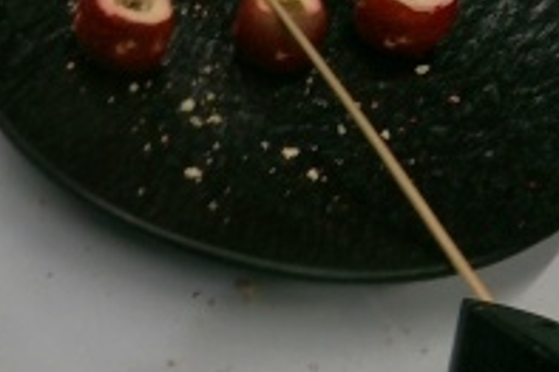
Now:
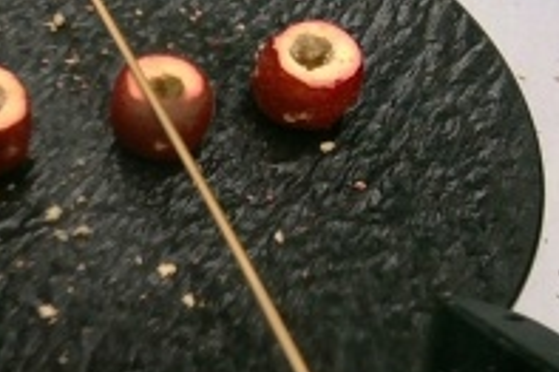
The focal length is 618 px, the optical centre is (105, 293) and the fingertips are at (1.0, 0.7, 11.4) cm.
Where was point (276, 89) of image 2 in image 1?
[382, 14]
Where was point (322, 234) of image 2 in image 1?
[423, 134]
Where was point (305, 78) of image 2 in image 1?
[408, 3]
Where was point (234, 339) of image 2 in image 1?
[356, 203]
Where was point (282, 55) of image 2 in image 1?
out of view
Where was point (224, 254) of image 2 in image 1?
[340, 145]
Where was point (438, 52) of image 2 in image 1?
out of view
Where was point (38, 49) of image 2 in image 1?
out of view
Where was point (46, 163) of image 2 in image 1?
[177, 69]
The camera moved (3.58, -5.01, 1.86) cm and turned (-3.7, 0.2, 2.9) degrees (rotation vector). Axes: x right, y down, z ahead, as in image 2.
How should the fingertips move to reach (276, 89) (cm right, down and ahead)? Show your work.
Same point in image 1: (382, 14)
Lens distortion: small
Without the rotation = (382, 14) rotated by (3.7, -0.2, -2.9) degrees = (373, -49)
Parallax in y = -49 - 89 = -138 px
Pixels from centre = -49 - 293 = -342 px
Depth = (focal length * move down - pixels from centre * move ahead) / parallax = (618 * (-5.01) - (-342) * 1.86) / (-138) = (-3096.18 - (-636.12)) / (-138) = -2460.06 / (-138) = 17.8 cm
Right of the camera = (x - centre x) * depth / focal length = (276 - 105) * 17.8 / 618 = 4.9 cm
Down from the camera = (y - centre y) * depth / focal length = (89 - 293) * 17.8 / 618 = -5.9 cm
From the fingertips = (right, down, depth) - fingertips = (4.9, -5.9, 17.8) - (1.0, 0.7, 11.4) = (3.9, -6.6, 6.4) cm
Between the fingers? no
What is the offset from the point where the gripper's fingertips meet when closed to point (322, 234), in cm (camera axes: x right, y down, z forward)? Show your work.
Same point in image 1: (423, 134)
Lens distortion: small
Without the rotation = (423, 134) rotated by (3.7, -0.2, -2.9) degrees = (417, 75)
Parallax in y = 75 - 234 = -159 px
Pixels from centre = 75 - 293 = -218 px
Depth = (focal length * move down - pixels from centre * move ahead) / parallax = (618 * (-5.01) - (-218) * 1.86) / (-159) = (-3096.18 - (-405.48)) / (-159) = -2690.7 / (-159) = 16.9 cm
Right of the camera = (x - centre x) * depth / focal length = (322 - 105) * 16.9 / 618 = 5.9 cm
Down from the camera = (y - centre y) * depth / focal length = (234 - 293) * 16.9 / 618 = -1.6 cm
From the fingertips = (right, down, depth) - fingertips = (5.9, -1.6, 16.9) - (1.0, 0.7, 11.4) = (4.9, -2.3, 5.5) cm
Between the fingers? no
